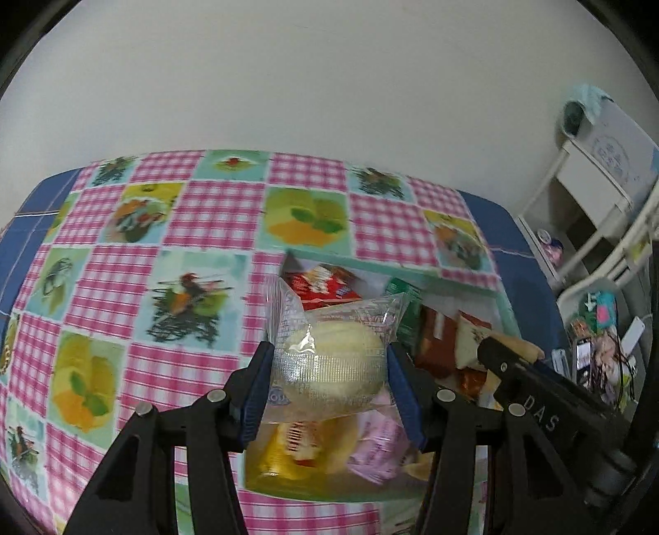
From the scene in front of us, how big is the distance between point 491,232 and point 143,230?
0.59 meters

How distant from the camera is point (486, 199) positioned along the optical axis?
497 millimetres

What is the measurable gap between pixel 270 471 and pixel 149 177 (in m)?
0.43

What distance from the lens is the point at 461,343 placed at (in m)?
0.23

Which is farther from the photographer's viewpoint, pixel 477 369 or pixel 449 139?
pixel 449 139

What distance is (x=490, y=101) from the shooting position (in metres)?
0.31

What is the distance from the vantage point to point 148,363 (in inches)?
7.58

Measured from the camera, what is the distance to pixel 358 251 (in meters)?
0.31

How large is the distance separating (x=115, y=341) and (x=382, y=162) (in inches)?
19.23

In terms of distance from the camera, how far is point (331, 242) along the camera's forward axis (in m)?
0.31

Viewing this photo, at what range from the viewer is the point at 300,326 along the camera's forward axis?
0.398 feet

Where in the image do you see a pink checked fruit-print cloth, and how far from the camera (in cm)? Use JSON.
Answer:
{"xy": [123, 288], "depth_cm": 22.5}

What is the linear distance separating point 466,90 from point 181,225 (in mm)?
514

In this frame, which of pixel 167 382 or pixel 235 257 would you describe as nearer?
pixel 167 382

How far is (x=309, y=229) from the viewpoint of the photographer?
0.32 m

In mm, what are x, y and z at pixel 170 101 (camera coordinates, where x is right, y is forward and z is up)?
(-265, 278, 305)

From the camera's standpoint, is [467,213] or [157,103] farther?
[467,213]

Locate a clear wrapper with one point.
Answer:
[329,366]

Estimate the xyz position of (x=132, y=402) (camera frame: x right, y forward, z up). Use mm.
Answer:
(-186, 166, -113)
